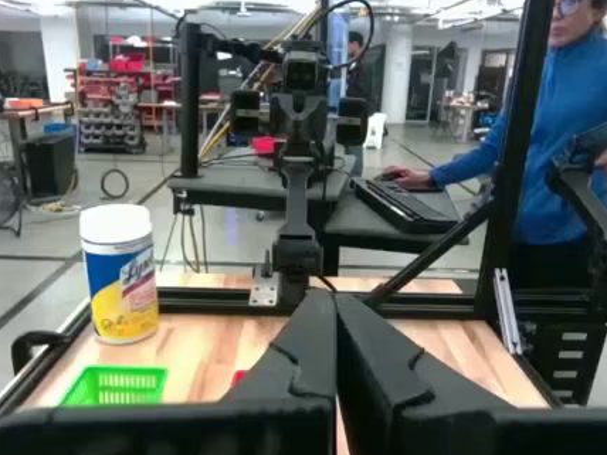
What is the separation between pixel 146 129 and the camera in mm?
5223

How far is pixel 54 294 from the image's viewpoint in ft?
8.105

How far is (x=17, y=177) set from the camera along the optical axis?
3543 mm

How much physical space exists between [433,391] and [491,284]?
83.1 centimetres

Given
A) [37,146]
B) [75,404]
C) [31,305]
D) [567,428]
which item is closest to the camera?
[567,428]

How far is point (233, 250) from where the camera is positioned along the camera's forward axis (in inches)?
121.15

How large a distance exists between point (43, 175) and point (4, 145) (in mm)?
463

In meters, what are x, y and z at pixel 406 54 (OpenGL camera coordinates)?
(0.971, 1.640, -4.373)

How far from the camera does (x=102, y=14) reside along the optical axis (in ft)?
15.002

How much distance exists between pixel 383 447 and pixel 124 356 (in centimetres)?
71.1

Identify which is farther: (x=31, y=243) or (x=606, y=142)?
(x=31, y=243)

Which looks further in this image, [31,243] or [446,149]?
[446,149]

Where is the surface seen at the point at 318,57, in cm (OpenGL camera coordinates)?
(1.8, 21.2, -57.5)

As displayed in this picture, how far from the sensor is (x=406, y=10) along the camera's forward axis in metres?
4.273

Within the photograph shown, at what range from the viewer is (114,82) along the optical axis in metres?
4.736

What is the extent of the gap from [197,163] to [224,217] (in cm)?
233.4

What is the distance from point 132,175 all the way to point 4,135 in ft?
3.656

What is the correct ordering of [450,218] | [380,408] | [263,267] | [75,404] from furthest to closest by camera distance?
[450,218], [263,267], [75,404], [380,408]

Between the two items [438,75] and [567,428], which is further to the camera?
[438,75]

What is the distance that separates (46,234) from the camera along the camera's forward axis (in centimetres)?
317.8

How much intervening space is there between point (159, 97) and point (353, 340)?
5240 millimetres

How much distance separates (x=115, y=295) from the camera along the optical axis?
27.30 inches

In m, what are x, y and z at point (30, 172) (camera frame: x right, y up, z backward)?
(-2.196, 0.445, -3.633)
